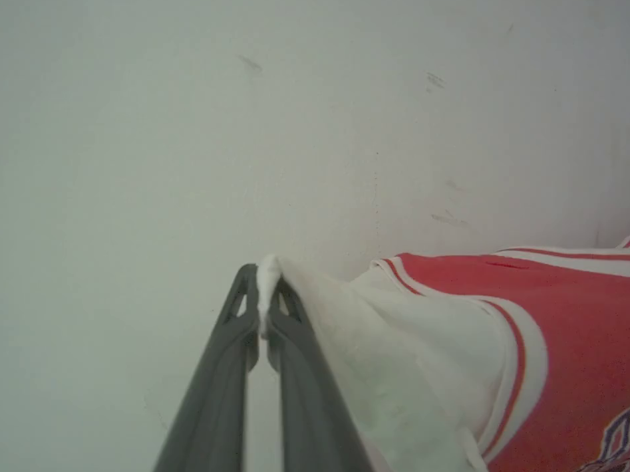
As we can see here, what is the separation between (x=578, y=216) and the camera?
0.891 feet

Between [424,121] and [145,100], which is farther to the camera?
[424,121]

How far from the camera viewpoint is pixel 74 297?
0.184m

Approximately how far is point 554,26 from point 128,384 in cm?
38.4

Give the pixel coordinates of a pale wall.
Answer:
[114, 128]

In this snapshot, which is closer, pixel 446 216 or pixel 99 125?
pixel 99 125

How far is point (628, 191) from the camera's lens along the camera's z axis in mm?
280

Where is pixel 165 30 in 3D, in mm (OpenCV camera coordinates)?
(-85, -118, 173)

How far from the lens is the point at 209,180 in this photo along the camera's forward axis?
0.635ft

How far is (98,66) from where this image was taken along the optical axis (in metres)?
0.166

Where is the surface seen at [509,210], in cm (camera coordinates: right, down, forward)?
(14.0, -1.9, 25.4)

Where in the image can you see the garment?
(574, 327)

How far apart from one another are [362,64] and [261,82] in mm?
66

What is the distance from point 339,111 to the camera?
208 millimetres

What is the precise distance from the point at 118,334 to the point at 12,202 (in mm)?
100

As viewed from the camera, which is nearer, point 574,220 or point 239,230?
point 239,230

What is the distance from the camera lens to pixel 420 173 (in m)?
0.230

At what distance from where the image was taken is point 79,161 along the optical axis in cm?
17.1

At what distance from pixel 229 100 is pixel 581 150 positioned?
25.9 centimetres
